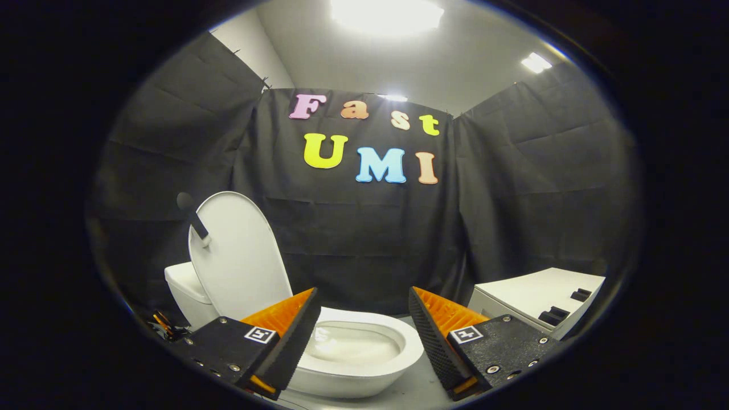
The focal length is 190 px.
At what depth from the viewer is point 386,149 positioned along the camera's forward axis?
1.41 metres

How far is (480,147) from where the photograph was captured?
1.24 metres

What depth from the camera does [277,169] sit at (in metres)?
1.14

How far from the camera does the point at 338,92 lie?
1399mm

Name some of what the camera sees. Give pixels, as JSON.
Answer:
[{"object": "bowl", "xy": [353, 347]}, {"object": "tank", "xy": [185, 291]}, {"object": "floor", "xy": [416, 386]}, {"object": "small dark handle", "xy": [193, 218]}, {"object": "white cabinet", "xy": [541, 298]}]

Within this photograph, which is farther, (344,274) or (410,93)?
(410,93)

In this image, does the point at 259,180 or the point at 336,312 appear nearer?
the point at 336,312

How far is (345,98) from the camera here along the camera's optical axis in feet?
4.64

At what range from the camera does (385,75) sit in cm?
203.7

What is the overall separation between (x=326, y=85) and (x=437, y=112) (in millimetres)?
2041

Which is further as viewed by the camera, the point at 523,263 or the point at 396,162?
the point at 396,162

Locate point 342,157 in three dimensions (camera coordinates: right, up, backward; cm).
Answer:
(-19.8, 47.5, -132.1)

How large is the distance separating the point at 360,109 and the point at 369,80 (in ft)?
4.89

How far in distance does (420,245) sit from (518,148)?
3.623ft

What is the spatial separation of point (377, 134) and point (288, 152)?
0.73 m

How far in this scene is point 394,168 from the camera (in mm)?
1394

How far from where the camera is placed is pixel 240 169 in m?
1.02

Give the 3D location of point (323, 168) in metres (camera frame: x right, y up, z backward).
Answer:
(-0.320, 0.367, -1.268)
